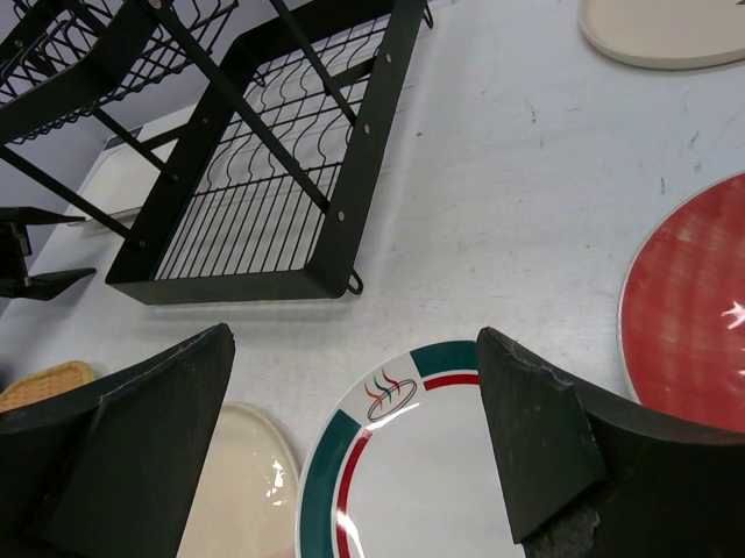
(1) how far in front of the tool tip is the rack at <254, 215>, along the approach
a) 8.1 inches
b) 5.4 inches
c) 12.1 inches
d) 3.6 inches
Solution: c
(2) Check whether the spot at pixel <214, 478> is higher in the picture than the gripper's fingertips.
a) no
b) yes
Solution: a
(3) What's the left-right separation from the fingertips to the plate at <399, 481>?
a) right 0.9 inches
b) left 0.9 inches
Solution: a
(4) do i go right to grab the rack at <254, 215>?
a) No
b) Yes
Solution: a
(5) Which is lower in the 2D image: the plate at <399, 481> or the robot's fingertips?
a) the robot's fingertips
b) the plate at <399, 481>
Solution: b
